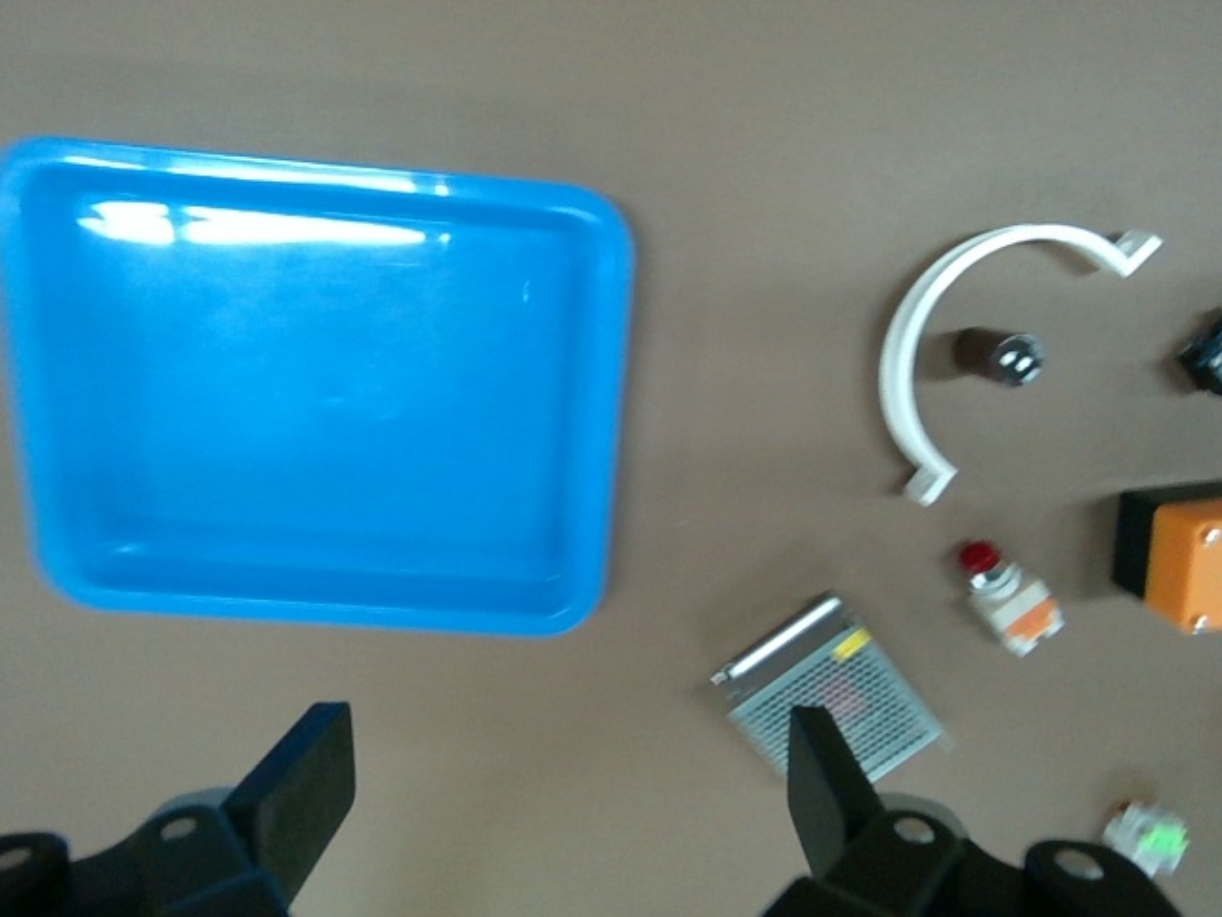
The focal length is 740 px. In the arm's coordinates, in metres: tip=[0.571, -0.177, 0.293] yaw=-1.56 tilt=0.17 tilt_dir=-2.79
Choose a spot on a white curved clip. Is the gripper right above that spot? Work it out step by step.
White curved clip: at (1121, 256)
Where the gripper would land: (571, 452)
Offset right in the picture ≈ 0.314 m
Offset up in the picture ≈ 0.109 m
Picture right, in the arm's axes = (cos(yaw), sin(yaw)) = (cos(-1.56), sin(-1.56)) = (0.011, -1.000)
Picture up, in the arm's axes = (-sin(yaw), cos(yaw)) = (1.000, 0.011)
Move = offset right · picture right + offset up · picture up = 0.314 · (0.011, -1.000) + 0.109 · (1.000, 0.011) = (0.112, -0.313) m
Goal = tip + move = (0.571, -0.177) + (0.112, -0.313) = (0.683, -0.490) m
Distance to move = √(0.112² + (-0.313)²) = 0.332 m
Lined up (within 0.02 m)? 0.332 ≥ 0.02, so no
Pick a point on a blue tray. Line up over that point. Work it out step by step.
Blue tray: at (319, 390)
Where the gripper would land: (571, 452)
Offset right in the picture ≈ -0.148 m
Offset up in the picture ≈ 0.040 m
Picture right, in the arm's axes = (cos(yaw), sin(yaw)) = (cos(-1.56), sin(-1.56)) = (0.011, -1.000)
Picture up, in the arm's axes = (-sin(yaw), cos(yaw)) = (1.000, 0.011)
Move = offset right · picture right + offset up · picture up = -0.148 · (0.011, -1.000) + 0.040 · (1.000, 0.011) = (0.038, 0.148) m
Goal = tip + move = (0.571, -0.177) + (0.038, 0.148) = (0.609, -0.029) m
Distance to move = √(0.038² + 0.148²) = 0.153 m
Lined up to begin with (within 0.02 m)? 0.153 ≥ 0.02, so no
